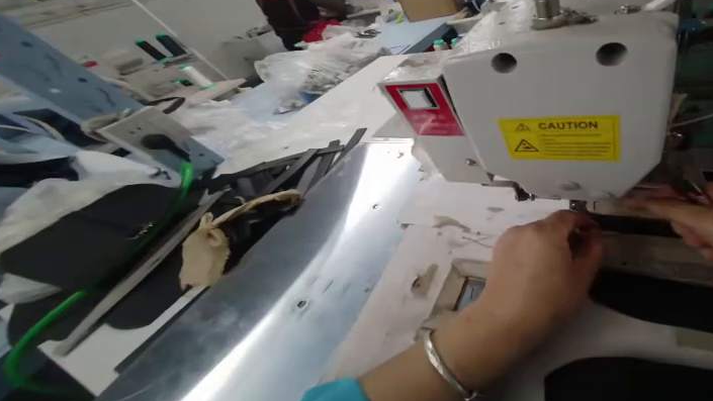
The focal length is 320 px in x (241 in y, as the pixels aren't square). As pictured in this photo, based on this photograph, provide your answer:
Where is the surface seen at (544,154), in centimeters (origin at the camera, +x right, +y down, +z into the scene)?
(10.5, -3.2, 16.4)

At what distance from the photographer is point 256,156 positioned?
0.766m

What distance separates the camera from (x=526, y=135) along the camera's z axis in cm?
15.7

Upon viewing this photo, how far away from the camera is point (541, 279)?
0.684 feet

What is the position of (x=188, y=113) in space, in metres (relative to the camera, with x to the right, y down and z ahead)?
(-0.505, -0.381, 1.222)

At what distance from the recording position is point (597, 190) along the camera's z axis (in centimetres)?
17.8

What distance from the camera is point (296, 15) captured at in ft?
7.617

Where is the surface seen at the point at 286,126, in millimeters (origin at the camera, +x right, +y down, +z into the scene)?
(-159, -233, 830)

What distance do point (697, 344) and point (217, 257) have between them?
49.2 cm

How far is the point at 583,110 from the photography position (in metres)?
0.123

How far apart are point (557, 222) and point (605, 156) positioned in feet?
0.308

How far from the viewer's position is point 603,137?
130mm

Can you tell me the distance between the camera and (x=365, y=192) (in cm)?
206.6

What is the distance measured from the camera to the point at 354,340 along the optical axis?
1.120 ft
